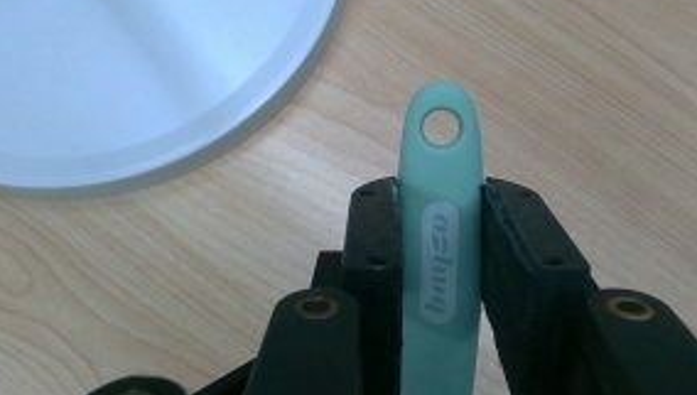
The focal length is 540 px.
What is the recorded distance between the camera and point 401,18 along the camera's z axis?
0.222 metres

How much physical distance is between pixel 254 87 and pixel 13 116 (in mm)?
90

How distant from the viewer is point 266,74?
0.207 m

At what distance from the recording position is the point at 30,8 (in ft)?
0.730

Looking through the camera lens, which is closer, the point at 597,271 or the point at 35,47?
the point at 597,271

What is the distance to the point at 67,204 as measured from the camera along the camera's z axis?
0.689 ft

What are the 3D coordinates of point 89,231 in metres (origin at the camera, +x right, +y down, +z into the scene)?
(-0.095, 0.013, 0.206)

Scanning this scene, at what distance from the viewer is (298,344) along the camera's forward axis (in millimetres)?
64

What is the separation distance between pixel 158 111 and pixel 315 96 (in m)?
0.059

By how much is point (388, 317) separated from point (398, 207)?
0.088 feet

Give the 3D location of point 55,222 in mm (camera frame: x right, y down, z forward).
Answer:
(-109, 9, 208)

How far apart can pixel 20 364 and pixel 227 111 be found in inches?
4.44

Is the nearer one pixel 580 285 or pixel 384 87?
pixel 580 285

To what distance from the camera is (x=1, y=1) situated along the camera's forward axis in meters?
0.225

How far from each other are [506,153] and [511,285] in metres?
0.127

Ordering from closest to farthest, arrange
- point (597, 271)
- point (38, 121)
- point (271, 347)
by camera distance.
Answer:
1. point (271, 347)
2. point (597, 271)
3. point (38, 121)

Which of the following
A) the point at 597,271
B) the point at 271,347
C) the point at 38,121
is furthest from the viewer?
the point at 38,121

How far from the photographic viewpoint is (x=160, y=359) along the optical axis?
190mm

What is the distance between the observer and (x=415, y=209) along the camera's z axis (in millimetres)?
102

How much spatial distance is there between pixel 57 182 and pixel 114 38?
0.060 m

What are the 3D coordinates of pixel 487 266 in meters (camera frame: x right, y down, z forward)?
(0.027, 0.013, 0.101)

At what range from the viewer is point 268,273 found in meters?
0.196

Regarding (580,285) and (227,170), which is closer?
(580,285)
